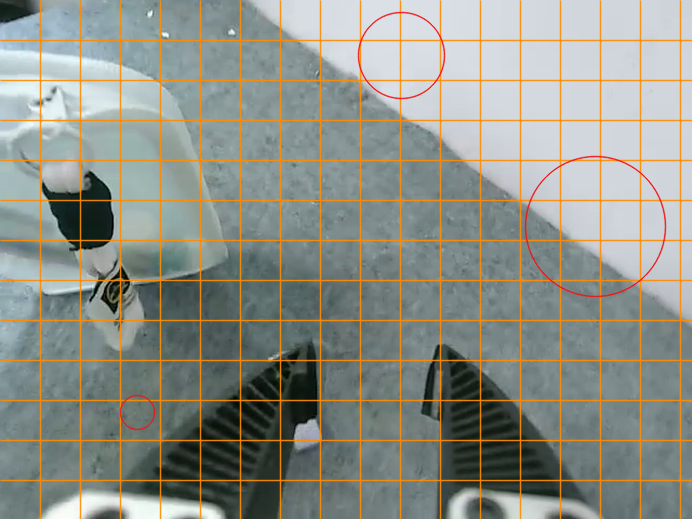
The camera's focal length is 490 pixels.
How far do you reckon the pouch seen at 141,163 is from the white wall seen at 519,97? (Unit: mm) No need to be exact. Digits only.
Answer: 298
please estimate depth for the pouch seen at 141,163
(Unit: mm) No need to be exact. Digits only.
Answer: 222
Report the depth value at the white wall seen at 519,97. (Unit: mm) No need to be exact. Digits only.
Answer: 392
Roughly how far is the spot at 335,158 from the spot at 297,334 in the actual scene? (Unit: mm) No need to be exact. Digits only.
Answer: 175
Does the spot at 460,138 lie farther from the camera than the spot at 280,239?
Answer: Yes
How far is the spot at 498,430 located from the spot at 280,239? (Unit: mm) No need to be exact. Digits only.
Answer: 303
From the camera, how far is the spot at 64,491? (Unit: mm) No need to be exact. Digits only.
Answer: 273
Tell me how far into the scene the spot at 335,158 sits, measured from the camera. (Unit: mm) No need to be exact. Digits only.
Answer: 438
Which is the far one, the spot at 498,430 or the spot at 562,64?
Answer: spot at 562,64
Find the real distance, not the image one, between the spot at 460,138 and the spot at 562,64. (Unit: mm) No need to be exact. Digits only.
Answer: 116
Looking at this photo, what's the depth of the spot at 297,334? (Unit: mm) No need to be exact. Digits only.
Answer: 339
